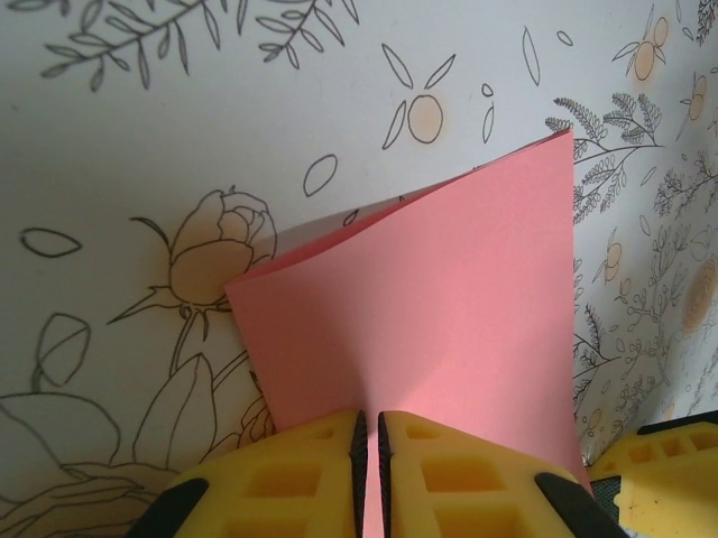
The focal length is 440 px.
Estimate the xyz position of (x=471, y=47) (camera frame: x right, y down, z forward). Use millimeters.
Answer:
(22, -45, 87)

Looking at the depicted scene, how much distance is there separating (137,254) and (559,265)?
11.0 centimetres

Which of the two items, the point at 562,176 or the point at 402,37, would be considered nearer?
the point at 402,37

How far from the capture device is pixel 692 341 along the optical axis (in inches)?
8.89

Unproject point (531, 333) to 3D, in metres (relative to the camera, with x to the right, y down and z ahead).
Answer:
(0.049, 0.019, 0.126)

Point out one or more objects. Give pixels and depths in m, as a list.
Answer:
- paper (449, 290): 0.099 m

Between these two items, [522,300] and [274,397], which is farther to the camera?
[522,300]

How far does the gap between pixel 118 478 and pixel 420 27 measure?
0.298ft

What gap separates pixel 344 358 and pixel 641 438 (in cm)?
16.9

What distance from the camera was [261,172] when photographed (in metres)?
0.068

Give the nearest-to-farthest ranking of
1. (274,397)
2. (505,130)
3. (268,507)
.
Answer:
1. (268,507)
2. (274,397)
3. (505,130)

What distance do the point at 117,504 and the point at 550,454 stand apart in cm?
14.0

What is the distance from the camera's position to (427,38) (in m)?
0.081

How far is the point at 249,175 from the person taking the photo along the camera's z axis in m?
0.067

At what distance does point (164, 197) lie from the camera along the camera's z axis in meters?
0.061

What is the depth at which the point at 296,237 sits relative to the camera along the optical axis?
0.074 meters

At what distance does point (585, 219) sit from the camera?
13.0 cm

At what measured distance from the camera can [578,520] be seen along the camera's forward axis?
0.053 metres
